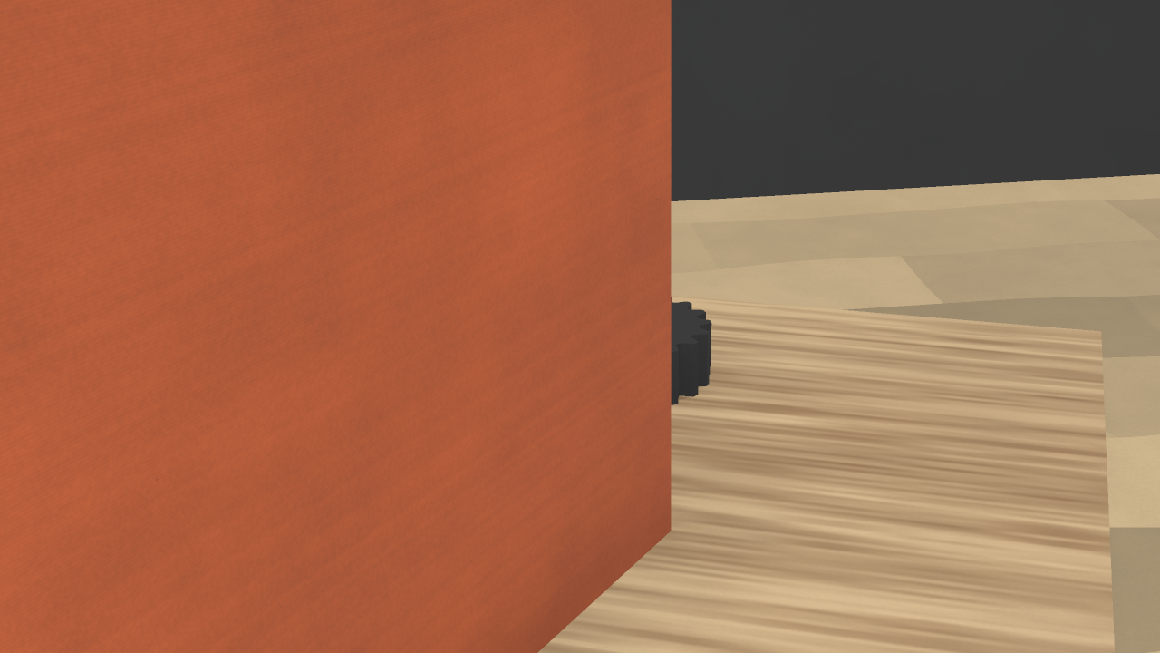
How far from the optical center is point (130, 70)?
0.200m

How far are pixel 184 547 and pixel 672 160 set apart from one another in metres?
0.703

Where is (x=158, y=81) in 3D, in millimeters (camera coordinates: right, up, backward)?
(-54, 32, -204)

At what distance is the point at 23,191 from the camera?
7.42 inches

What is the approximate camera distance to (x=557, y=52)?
0.935ft

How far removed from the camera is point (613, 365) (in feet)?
1.067

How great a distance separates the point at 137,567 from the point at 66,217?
0.169ft

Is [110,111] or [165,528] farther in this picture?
[165,528]

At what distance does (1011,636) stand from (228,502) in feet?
0.559

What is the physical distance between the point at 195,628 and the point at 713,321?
27.4 cm

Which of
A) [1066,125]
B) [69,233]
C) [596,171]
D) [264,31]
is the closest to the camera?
[69,233]

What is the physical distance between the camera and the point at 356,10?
0.235m

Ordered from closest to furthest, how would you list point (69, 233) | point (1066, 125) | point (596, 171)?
1. point (69, 233)
2. point (596, 171)
3. point (1066, 125)

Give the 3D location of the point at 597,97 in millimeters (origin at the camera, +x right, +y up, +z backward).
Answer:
(3, 43, -300)

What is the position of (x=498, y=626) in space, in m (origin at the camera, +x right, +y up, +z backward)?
(-0.016, -0.058, -0.304)

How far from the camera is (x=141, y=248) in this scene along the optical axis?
0.207 meters

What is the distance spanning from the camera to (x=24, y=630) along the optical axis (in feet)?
0.660

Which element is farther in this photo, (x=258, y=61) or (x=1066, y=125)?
(x=1066, y=125)

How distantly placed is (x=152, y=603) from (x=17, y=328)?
0.049 meters

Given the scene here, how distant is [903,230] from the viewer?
557mm

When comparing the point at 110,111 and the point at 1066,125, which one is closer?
the point at 110,111

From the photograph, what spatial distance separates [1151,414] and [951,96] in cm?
52.3

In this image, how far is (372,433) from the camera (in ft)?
0.846
